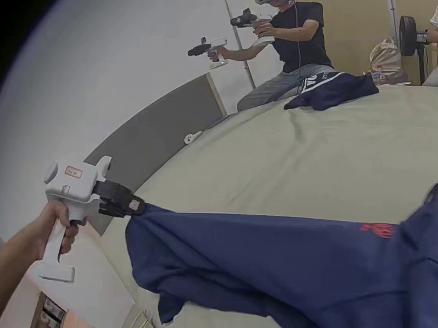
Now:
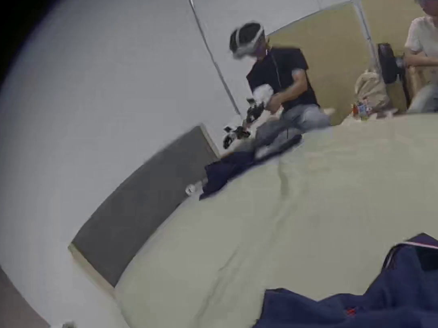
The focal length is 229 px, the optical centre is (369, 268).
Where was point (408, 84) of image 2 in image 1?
[426, 60]
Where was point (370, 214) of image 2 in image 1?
[393, 162]
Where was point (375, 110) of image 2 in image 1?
[388, 80]
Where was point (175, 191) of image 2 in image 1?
[174, 138]
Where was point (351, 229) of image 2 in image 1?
[375, 172]
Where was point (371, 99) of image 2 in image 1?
[385, 69]
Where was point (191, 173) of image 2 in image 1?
[192, 123]
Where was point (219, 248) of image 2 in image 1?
[225, 185]
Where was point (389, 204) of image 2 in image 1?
[412, 156]
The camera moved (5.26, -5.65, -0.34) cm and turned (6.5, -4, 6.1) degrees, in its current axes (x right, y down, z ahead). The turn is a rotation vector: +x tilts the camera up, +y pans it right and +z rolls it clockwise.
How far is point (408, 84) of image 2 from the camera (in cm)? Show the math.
In image 1: (426, 60)
Lens distortion: too large to triangulate
Depth by eye: about 137.1 cm
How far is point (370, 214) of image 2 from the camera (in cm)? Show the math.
In image 1: (393, 162)
Lens distortion: too large to triangulate
Depth by eye: about 41.6 cm
